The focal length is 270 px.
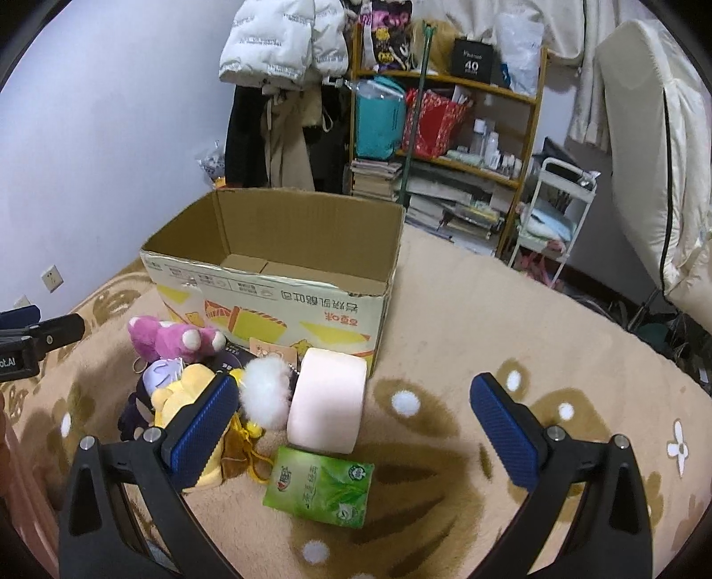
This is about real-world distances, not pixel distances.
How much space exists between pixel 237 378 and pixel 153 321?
0.119 metres

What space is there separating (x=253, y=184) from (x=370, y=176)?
49.2cm

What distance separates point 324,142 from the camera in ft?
3.497

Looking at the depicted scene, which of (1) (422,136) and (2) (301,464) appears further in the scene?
(1) (422,136)

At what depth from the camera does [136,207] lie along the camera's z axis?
84.9 cm

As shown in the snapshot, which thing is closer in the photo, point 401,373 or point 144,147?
point 401,373

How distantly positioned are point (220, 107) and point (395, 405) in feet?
4.449

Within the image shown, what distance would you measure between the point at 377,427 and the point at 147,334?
9.36 inches

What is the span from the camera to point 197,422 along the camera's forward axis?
69 millimetres

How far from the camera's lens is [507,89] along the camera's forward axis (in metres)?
0.628

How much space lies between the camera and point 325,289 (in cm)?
18.0

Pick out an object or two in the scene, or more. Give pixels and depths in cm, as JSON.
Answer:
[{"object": "pink foam block", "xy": [326, 405], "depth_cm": 18.6}, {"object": "white pompom", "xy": [264, 392], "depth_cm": 19.3}, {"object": "pink plush", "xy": [173, 341], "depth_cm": 21.1}, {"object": "yellow plush", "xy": [186, 392], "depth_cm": 16.1}, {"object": "green tissue pack", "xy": [317, 486], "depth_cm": 15.9}, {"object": "open cardboard box", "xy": [275, 290], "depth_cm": 19.1}]

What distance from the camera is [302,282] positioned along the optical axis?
181 millimetres

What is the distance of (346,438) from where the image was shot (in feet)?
0.584

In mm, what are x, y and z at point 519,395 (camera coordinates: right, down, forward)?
(175, 106, 240)

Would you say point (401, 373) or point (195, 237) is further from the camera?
point (195, 237)

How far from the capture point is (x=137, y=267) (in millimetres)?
390

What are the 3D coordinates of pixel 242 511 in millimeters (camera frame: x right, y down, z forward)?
(-91, 175, 157)
